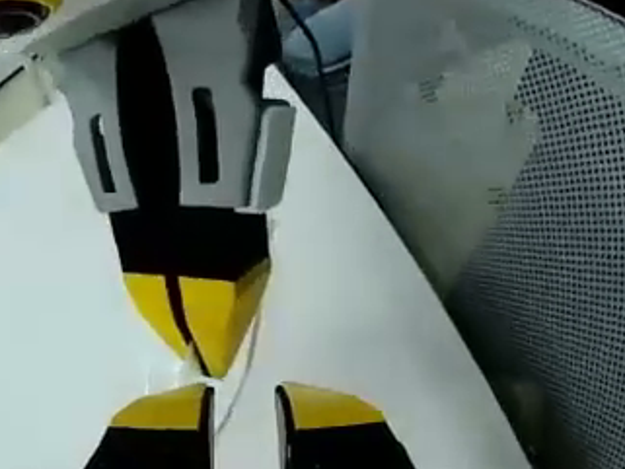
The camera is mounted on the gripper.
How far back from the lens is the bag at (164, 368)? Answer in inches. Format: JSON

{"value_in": 11.4}

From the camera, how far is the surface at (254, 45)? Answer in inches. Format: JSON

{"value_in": 3.9}

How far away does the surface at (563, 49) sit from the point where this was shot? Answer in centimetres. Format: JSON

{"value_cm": 16.6}

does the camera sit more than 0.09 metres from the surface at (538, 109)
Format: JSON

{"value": true}

